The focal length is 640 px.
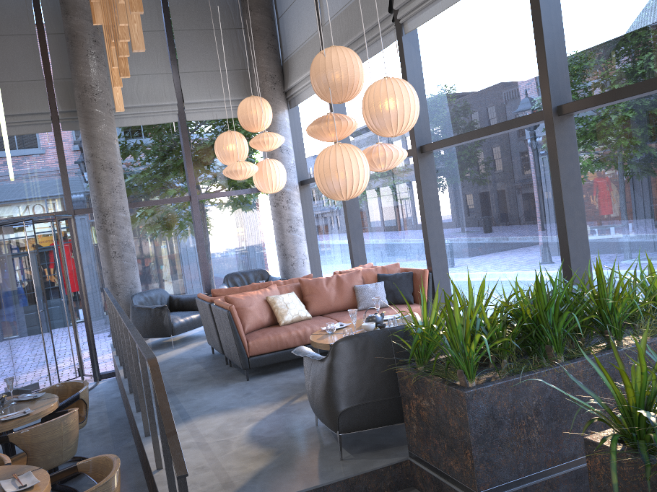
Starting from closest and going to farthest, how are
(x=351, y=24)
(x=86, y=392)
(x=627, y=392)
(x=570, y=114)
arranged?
(x=627, y=392) < (x=570, y=114) < (x=86, y=392) < (x=351, y=24)

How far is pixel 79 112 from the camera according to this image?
903cm

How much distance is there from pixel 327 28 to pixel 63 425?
5.84 meters

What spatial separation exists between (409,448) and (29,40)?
8.34 m

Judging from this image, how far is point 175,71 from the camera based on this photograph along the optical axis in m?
9.93

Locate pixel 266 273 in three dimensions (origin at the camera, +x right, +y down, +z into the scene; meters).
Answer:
(-1.00, 0.43, 10.20)

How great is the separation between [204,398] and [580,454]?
11.0ft

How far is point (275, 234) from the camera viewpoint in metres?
10.2

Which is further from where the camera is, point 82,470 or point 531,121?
point 531,121

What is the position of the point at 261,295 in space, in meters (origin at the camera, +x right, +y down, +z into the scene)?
(-0.69, 0.51, 6.64)

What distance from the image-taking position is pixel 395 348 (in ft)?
12.7

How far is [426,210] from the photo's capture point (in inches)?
267

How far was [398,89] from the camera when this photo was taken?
5011 mm

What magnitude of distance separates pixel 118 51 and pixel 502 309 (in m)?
4.67

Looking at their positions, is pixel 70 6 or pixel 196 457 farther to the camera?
pixel 70 6

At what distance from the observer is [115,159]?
9147 mm

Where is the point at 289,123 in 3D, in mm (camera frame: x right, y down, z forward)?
(-622, -1981, 10301)

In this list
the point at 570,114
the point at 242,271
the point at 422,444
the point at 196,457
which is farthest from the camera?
the point at 242,271

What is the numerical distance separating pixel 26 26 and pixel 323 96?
6020 millimetres

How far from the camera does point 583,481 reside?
3.35m

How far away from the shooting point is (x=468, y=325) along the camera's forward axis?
10.3 feet

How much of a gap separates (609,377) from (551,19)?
3.43 metres

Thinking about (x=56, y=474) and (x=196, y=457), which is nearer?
(x=56, y=474)
